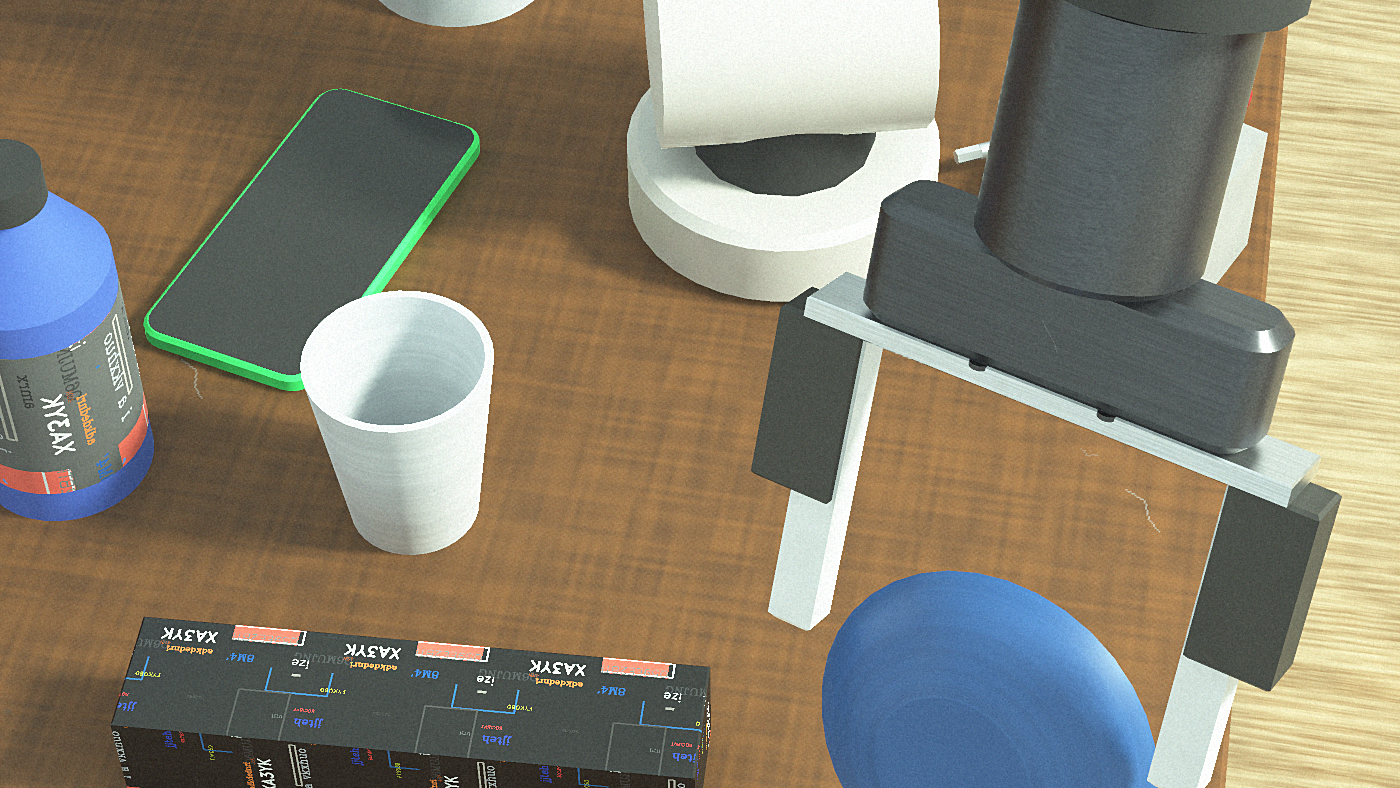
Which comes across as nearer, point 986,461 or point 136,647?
point 136,647

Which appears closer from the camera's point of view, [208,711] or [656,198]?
[208,711]

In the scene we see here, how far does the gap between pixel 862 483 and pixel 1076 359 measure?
0.37 metres

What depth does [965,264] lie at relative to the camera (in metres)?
0.69

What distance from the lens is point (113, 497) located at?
104.5 centimetres

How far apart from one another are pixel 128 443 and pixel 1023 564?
32.0 cm

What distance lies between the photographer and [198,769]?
0.95m

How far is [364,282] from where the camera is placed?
3.642 feet

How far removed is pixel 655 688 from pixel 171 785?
0.16 meters

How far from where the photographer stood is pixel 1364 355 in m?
2.22

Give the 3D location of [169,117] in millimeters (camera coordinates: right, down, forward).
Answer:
(-215, -112, 1185)

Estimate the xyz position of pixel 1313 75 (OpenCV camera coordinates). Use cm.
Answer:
(51.2, -26.6, 243.5)

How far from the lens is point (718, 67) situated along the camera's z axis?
1.04 meters

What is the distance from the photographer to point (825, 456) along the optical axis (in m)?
0.73

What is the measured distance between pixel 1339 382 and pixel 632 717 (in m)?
1.37

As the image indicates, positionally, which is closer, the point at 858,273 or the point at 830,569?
the point at 830,569

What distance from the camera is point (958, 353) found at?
2.305 feet
